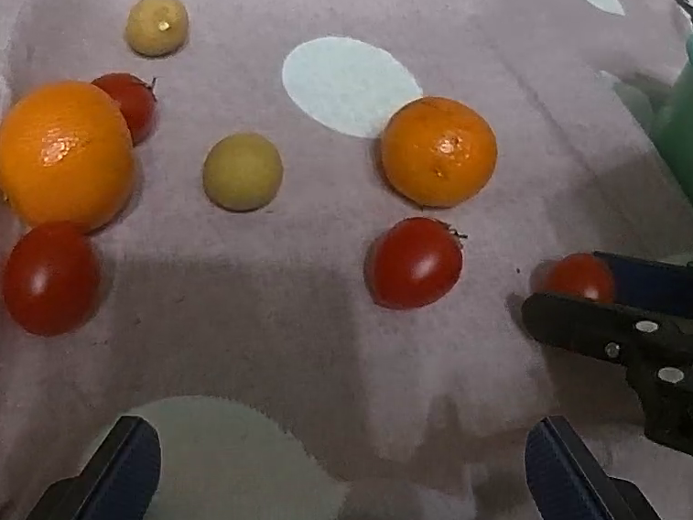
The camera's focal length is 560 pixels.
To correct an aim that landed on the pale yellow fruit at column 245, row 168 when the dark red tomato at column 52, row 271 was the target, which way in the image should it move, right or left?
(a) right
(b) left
b
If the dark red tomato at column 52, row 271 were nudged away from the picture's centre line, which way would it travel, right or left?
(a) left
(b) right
a
